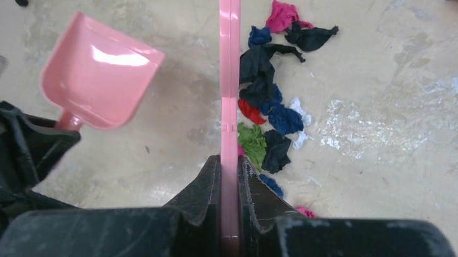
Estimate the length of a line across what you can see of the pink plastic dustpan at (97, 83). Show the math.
Physical span ≈ 13.2 cm
Opposite edges: (49, 58), (138, 105)
Span in pixels = sqrt((138 - 49)^2 + (105 - 58)^2) = 101 px
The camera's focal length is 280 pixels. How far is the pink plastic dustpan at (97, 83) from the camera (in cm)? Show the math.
Distance from the camera = focal length * physical span / span in pixels = 280 * 13.2 / 101 = 36.6 cm
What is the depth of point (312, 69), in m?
0.433
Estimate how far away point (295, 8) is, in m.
0.436
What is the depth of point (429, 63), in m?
0.397
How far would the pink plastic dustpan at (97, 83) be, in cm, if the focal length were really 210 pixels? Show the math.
Distance from the camera = focal length * physical span / span in pixels = 210 * 13.2 / 101 = 27.4 cm
